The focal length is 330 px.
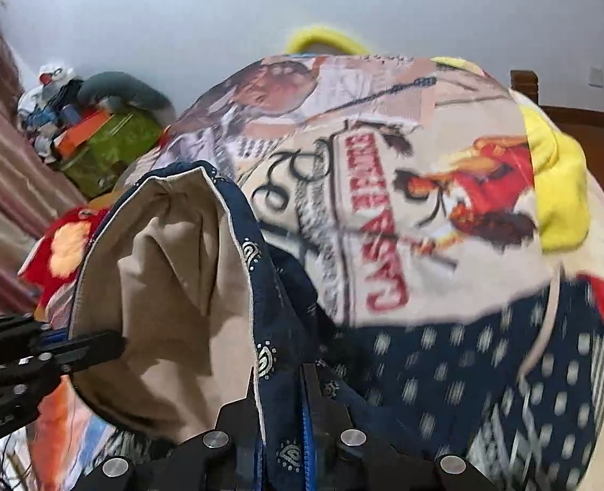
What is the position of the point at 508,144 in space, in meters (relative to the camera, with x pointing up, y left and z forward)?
(0.128, -0.247, 0.323)

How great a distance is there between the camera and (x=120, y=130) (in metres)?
1.449

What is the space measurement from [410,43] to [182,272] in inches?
54.91

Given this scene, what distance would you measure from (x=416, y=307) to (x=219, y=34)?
4.929 ft

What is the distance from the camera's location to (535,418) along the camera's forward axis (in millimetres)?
135

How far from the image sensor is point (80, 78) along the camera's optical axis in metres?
1.418

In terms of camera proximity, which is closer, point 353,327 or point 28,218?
point 353,327

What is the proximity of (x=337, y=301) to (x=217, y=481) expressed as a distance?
0.244 m

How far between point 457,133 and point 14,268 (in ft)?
6.362

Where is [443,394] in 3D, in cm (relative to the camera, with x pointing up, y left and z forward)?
(-8.9, -9.0, 17.5)

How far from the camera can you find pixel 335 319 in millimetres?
286

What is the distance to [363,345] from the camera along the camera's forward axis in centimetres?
23.0

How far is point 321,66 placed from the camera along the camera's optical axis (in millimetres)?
620

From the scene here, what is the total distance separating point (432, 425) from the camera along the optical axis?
0.543 feet

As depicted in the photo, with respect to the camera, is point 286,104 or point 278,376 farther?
point 286,104

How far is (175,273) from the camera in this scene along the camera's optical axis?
16.6 cm

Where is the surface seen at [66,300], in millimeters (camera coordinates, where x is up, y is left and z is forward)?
(-84, 414, 462)

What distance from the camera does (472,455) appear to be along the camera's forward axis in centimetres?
14.6

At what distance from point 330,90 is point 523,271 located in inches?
19.15

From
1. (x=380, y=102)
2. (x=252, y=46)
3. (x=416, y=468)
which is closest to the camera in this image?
(x=416, y=468)

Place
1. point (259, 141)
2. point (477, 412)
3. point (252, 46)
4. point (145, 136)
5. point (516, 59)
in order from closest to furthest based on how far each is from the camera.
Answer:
point (477, 412) → point (259, 141) → point (516, 59) → point (252, 46) → point (145, 136)

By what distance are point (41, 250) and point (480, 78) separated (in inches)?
40.06
